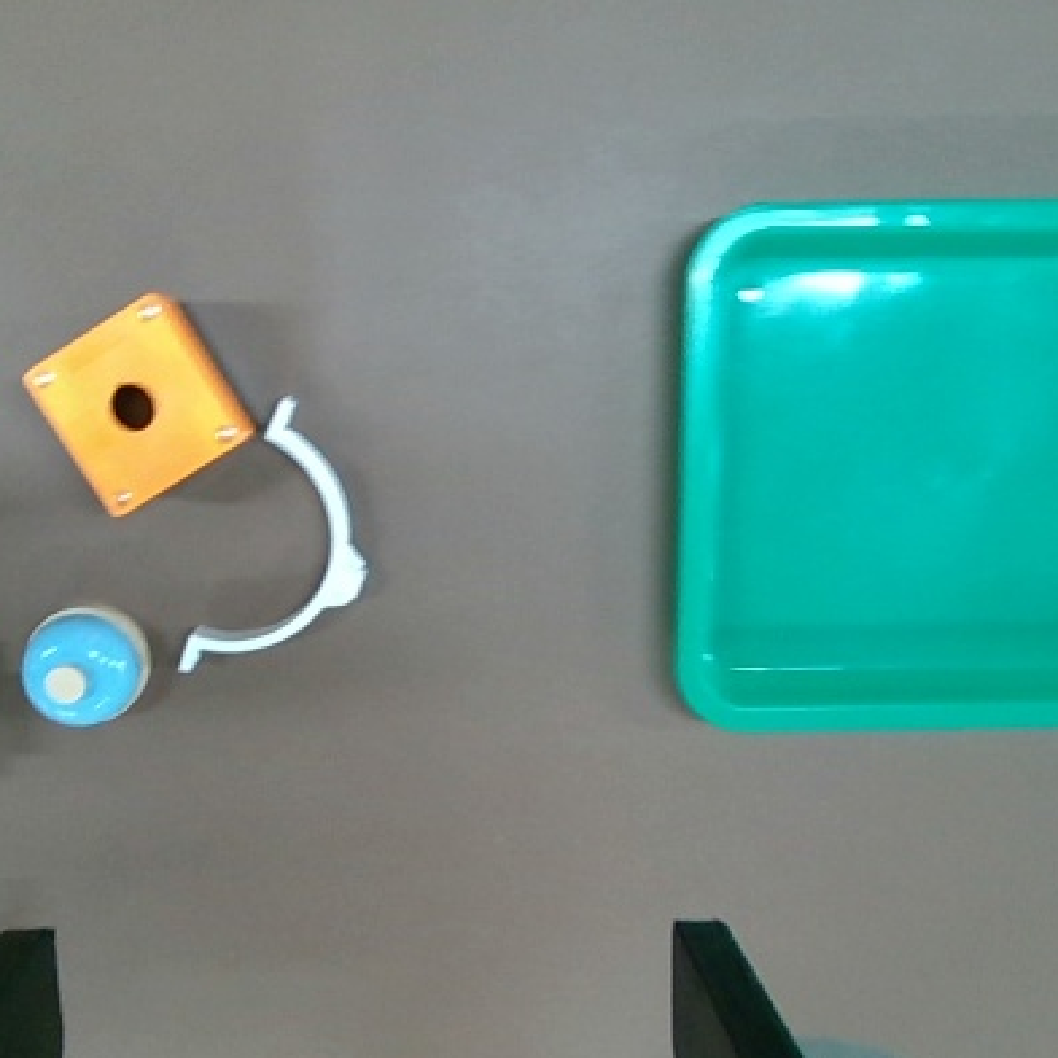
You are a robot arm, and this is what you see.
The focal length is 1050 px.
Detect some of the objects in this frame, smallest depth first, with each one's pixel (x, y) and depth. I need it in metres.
1. orange box with hole: [138, 405], 0.480 m
2. blue round button: [87, 666], 0.525 m
3. white curved plastic part: [343, 580], 0.539 m

